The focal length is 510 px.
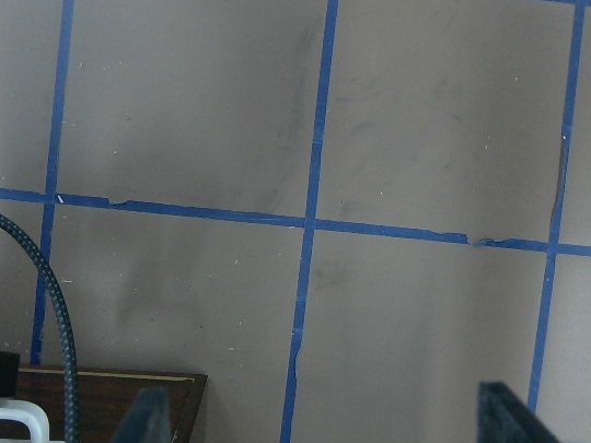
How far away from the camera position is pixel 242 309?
49.1cm

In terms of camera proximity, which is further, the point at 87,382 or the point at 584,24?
the point at 584,24

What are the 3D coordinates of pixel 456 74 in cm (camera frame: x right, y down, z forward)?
(15.5, -14.1, 48.9)

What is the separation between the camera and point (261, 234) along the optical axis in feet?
1.599

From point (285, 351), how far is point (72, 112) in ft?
0.996

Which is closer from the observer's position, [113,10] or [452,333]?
[113,10]

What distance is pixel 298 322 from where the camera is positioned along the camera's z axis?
0.495 m

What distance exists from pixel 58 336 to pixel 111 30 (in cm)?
29.4

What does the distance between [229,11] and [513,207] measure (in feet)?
1.087

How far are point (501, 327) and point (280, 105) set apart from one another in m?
0.306

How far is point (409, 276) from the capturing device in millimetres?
499

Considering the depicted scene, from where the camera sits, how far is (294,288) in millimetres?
493

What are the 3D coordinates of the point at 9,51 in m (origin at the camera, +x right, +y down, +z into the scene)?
(-0.265, -0.157, 0.460)

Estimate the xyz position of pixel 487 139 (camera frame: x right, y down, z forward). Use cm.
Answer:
(18.5, -7.9, 49.5)

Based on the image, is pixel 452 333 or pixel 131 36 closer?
pixel 131 36

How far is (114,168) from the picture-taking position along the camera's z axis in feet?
1.558

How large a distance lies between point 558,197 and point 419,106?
16.4 cm

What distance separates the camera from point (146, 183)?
478 mm

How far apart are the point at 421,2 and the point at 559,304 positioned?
0.323 meters

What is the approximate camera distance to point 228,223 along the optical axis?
0.485 m

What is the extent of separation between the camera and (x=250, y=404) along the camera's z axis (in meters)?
0.497
